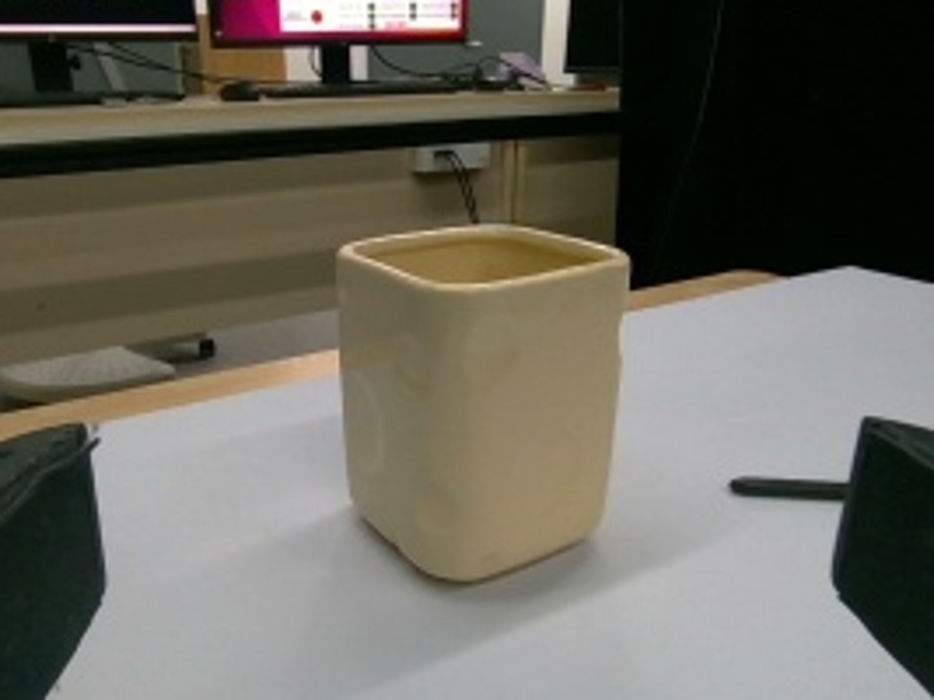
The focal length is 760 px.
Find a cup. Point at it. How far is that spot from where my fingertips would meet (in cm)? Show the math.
Where the fingertips would meet: at (450, 452), depth: about 11.4 cm
Cup: at (480, 306), depth: about 22.3 cm
Forward = object depth - fingertip depth = 22.3 - 11.4 = 10.9 cm
Right of the fingertips: about 1.8 cm
Down from the fingertips: about -3.5 cm
Total distance = sqrt(forward^2 + right^2 + down^2) = sqrt(10.9^2 + 1.8^2 + (-3.5)^2) = 11.6 cm
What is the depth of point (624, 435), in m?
0.38
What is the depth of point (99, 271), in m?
1.38
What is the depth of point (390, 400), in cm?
25.7
